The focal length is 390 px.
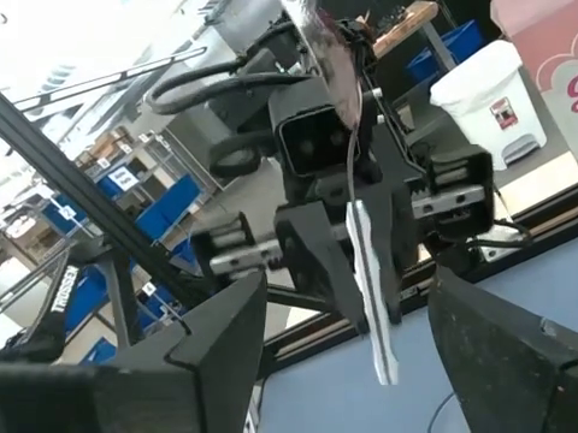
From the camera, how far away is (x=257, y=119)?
277 millimetres

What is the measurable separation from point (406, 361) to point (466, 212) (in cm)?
30.2

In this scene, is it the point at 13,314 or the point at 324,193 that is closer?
the point at 324,193

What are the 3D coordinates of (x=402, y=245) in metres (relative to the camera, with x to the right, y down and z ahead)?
(0.063, 0.016, 0.211)

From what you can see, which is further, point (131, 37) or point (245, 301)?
point (131, 37)

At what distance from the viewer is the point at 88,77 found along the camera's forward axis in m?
4.386

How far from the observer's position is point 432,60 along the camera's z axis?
129.06 inches

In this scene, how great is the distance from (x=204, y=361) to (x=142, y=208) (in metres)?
4.447

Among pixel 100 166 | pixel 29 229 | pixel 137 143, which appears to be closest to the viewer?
pixel 29 229

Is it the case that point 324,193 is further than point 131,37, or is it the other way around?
point 131,37

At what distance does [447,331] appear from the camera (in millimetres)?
90

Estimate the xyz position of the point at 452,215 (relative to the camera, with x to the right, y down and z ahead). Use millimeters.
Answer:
(102, 0, 236)

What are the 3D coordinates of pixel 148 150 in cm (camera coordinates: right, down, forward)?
(-164.0, -77.2, 463.2)

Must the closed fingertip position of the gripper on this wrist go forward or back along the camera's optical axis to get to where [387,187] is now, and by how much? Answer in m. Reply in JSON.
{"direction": "forward", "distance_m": 0.101}

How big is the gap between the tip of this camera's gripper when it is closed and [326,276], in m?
0.090

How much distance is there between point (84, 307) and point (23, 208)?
0.983 metres

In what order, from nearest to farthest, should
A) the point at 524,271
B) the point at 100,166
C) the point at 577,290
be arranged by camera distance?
the point at 577,290
the point at 524,271
the point at 100,166

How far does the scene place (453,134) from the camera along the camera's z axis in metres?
2.875

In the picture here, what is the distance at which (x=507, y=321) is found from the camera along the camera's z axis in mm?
70

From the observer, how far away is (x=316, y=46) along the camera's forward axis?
0.115m

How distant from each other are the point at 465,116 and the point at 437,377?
6.536ft

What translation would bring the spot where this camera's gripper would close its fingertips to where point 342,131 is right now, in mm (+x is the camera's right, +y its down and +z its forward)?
(15, -68, 113)

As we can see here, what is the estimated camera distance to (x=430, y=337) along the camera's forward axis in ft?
1.555

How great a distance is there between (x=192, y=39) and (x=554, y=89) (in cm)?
550.2

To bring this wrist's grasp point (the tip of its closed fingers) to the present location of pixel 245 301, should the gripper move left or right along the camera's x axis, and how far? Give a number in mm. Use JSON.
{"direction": "left", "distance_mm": 25}

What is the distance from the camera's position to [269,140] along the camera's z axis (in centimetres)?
27.8

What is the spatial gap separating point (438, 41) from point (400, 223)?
2742 millimetres
